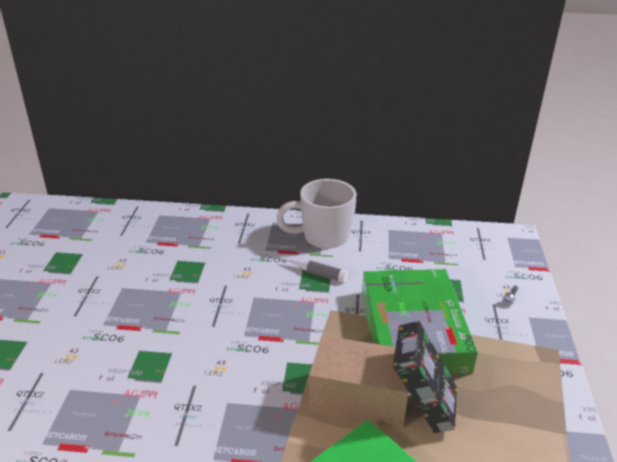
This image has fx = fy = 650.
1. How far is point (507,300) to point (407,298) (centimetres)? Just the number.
14
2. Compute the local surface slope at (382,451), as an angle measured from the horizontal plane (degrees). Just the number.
0
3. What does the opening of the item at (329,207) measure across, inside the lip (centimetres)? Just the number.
7
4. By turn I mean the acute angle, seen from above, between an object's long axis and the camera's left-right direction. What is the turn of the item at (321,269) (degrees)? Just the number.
25
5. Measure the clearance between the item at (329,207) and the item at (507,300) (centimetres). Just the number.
23
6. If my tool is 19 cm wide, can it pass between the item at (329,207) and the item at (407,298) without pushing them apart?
no
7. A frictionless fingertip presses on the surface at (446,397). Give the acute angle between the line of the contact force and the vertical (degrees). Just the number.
60
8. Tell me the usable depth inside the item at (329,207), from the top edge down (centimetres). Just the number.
7
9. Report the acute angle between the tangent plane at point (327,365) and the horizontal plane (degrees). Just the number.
0
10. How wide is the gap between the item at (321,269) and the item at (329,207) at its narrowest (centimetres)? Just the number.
4
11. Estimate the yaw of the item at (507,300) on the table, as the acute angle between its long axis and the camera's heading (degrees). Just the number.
32
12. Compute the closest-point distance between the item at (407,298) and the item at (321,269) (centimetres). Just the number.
3
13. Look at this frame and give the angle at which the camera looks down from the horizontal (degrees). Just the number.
35
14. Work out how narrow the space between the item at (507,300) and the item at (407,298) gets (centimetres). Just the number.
7
